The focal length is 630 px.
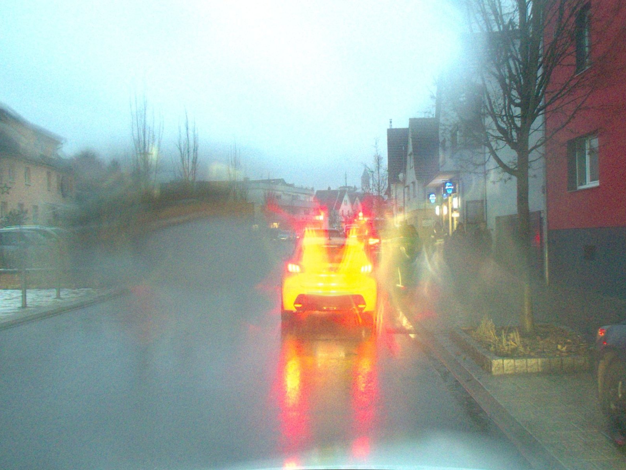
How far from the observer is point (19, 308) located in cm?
1270

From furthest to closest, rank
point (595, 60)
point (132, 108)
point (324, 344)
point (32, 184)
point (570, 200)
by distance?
point (32, 184)
point (132, 108)
point (570, 200)
point (324, 344)
point (595, 60)

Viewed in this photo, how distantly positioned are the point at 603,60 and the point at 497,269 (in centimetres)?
1543

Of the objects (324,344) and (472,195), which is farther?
(472,195)

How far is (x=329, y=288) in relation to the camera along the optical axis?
1048 cm

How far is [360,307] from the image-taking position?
10440 millimetres

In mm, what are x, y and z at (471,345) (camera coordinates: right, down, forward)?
(2072, 1374, 8182)

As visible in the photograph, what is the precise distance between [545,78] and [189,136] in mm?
23487

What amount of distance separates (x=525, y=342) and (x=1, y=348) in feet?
22.1

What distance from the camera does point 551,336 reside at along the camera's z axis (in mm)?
7852

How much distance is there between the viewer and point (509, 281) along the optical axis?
55.9 feet

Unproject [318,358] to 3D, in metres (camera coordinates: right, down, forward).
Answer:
(0.09, 1.93, 10.37)

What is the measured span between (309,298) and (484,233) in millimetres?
9752

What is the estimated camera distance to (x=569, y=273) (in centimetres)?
1547

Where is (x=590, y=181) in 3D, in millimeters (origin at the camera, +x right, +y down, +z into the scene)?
(6523, -1196, 14555)

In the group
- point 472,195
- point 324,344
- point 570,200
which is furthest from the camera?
point 472,195

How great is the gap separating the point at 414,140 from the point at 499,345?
44.2 m

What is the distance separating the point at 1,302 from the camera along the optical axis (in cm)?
1374

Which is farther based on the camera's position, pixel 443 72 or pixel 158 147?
pixel 158 147

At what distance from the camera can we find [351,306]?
1045 centimetres

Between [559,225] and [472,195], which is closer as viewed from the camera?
[559,225]

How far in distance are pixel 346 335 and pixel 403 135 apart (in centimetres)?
5562

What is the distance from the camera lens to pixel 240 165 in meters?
43.6
